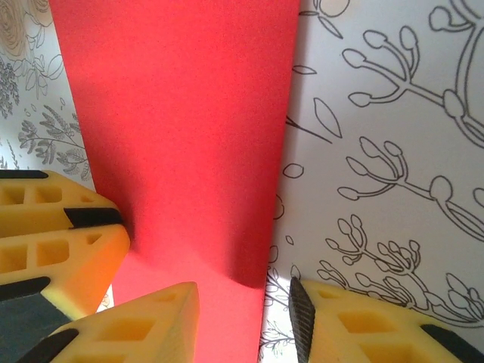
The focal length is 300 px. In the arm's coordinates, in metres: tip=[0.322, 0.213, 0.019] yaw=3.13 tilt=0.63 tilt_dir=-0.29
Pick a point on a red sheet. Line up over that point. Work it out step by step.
Red sheet: pixel (180, 82)
Spot straight below the gripper: (260, 281)
Gap right in the image ≈ -0.029 m
Gap up in the image ≈ 0.065 m
Image right, in the arm's axes = (cos(yaw), sin(yaw)) = (cos(3.13), sin(3.13)) = (-1.000, 0.012)
Image up, in the arm's axes = (-sin(yaw), cos(yaw)) = (-0.012, -1.000)
Move = gap right * image right + gap up * image up = -0.029 * (-1.000, 0.012) + 0.065 * (-0.012, -1.000) = (0.028, -0.065) m
Target = tip + move = (0.322, 0.213) + (0.028, -0.065) = (0.350, 0.148) m
Distance to move = sqrt(0.028^2 + (-0.065)^2) = 0.071 m
Already lined up (within 0.02 m)? 0.071 >= 0.02, so no
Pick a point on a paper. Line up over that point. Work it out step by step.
Paper: pixel (379, 217)
Spot straight below the gripper: (260, 281)
Gap right in the image ≈ 0.035 m
Gap up in the image ≈ 0.031 m
Image right, in the arm's axes = (cos(yaw), sin(yaw)) = (cos(3.13), sin(3.13)) = (-1.000, 0.012)
Image up, in the arm's axes = (-sin(yaw), cos(yaw)) = (-0.012, -1.000)
Move = gap right * image right + gap up * image up = 0.035 * (-1.000, 0.012) + 0.031 * (-0.012, -1.000) = (-0.035, -0.031) m
Target = tip + move = (0.322, 0.213) + (-0.035, -0.031) = (0.287, 0.182) m
Distance to move = sqrt((-0.035)^2 + (-0.031)^2) = 0.047 m
Already lined up (within 0.02 m)? 0.047 >= 0.02, so no
